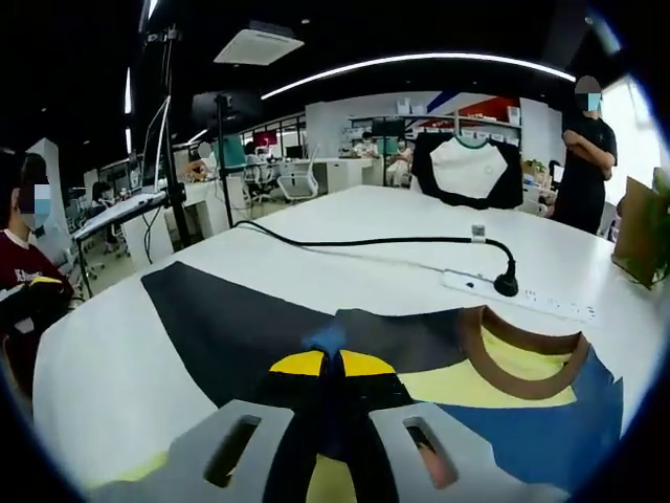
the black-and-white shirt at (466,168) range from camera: 0.701 m
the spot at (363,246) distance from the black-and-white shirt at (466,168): 0.659 m
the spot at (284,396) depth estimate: 0.063 m
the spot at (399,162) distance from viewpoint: 3.668 m
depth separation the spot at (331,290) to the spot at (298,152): 6.018 m
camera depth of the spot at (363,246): 0.356 m
